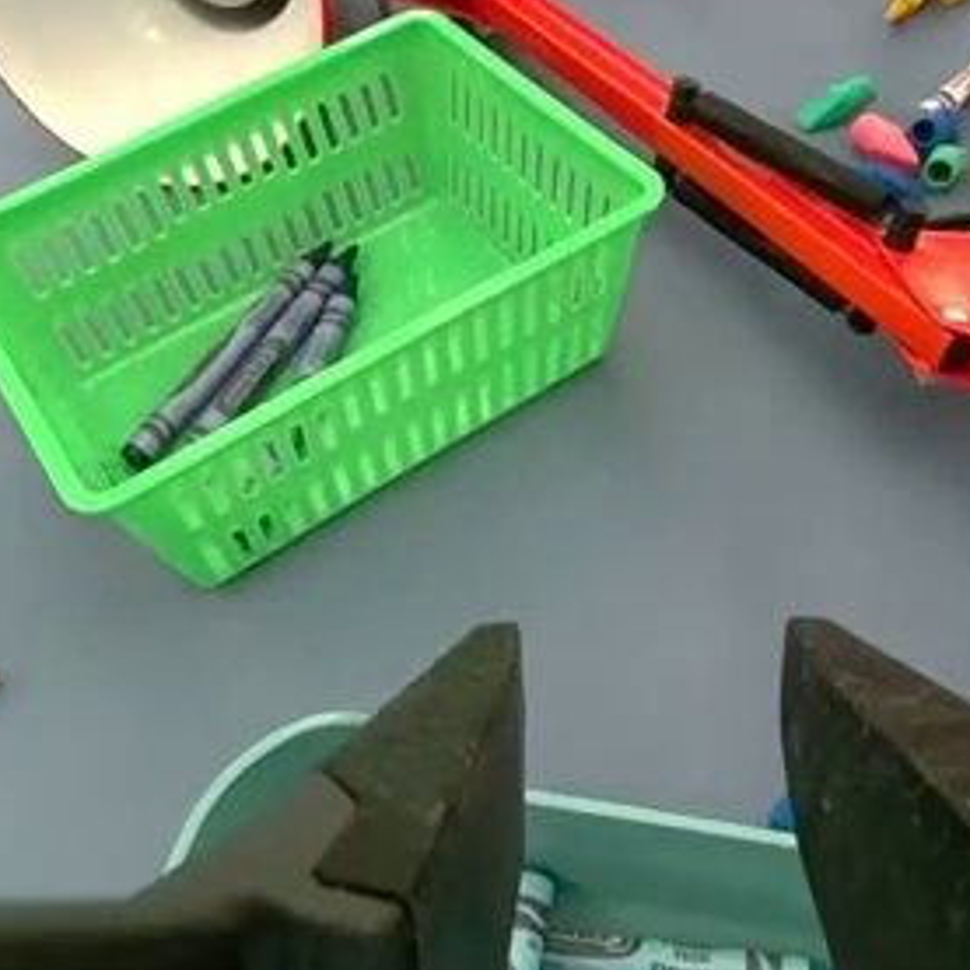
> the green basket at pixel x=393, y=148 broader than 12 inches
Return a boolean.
false
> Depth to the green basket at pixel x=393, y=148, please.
about 13.3 inches
